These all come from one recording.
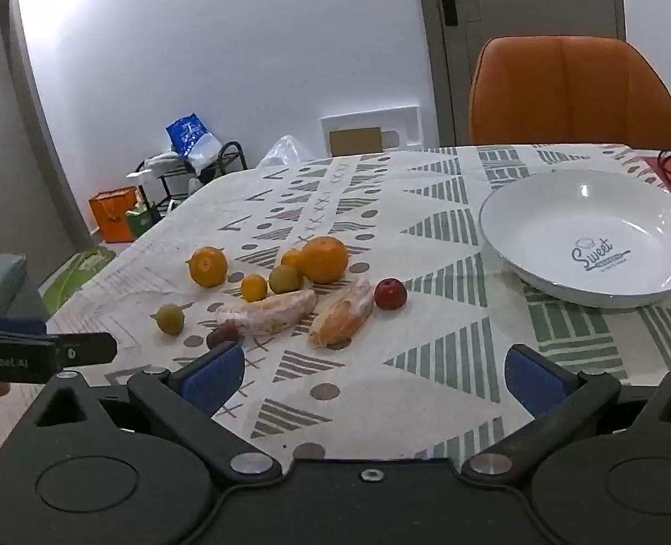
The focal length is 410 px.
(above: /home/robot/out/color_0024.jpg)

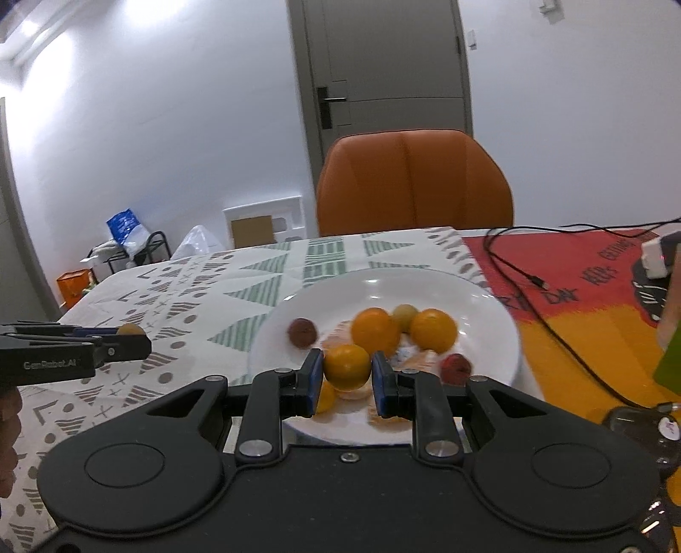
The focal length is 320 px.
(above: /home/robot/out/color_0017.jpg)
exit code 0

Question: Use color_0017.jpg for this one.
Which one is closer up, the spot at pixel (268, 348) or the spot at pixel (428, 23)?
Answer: The spot at pixel (268, 348)

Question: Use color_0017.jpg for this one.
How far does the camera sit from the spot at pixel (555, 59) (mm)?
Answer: 647 mm

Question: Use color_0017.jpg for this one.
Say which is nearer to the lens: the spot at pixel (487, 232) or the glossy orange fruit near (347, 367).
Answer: The glossy orange fruit near (347, 367)

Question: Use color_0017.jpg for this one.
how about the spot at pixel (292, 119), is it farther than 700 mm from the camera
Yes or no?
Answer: Yes

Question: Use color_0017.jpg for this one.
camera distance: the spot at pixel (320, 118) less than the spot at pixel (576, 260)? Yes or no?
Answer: No

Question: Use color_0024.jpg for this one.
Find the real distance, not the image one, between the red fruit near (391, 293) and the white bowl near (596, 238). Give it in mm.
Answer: 199 mm

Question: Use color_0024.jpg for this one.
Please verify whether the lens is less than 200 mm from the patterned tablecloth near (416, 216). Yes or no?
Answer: No

